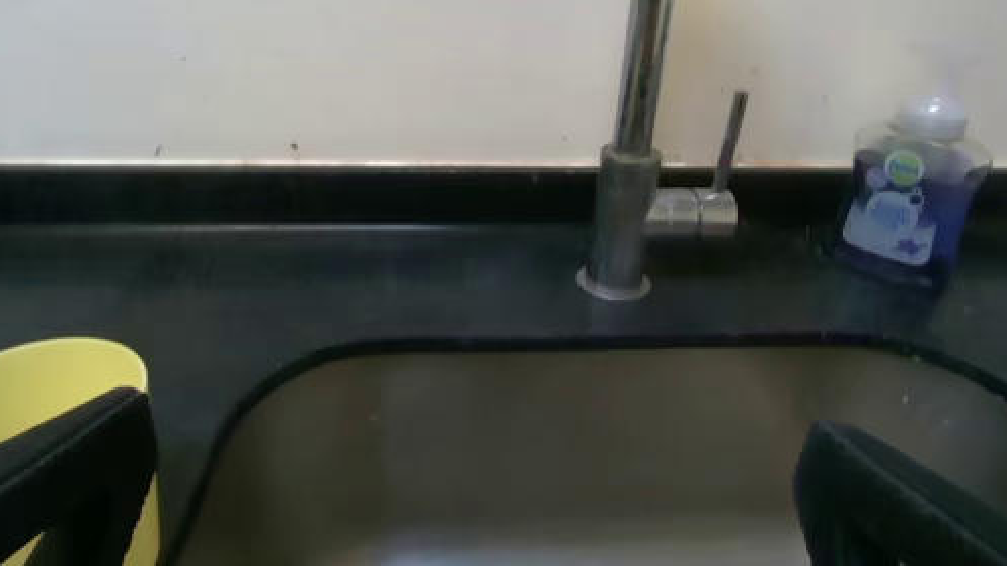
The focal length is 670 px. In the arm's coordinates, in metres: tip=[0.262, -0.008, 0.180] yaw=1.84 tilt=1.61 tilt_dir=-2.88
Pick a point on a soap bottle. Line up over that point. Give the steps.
Soap bottle: at (920, 201)
Going straight down, the gripper lands: below the image
Gap right in the image ≈ 0.286 m
Gap up in the image ≈ 0.319 m
Image right, in the arm's axes = (cos(yaw), sin(yaw)) = (cos(1.84), sin(1.84)) = (-0.266, 0.964)
Image up, in the arm's axes = (-sin(yaw), cos(yaw)) = (-0.964, -0.266)
Move = gap right × image right + gap up × image up = 0.286 × (-0.266, 0.964) + 0.319 × (-0.964, -0.266) = (-0.384, 0.191) m
Target = tip + move = (0.262, -0.008) + (-0.384, 0.191) = (-0.122, 0.183) m
Length of the move = √((-0.384)² + 0.191²) = 0.429 m
Already lined up (within 0.02 m)? 0.429 ≥ 0.02, so no
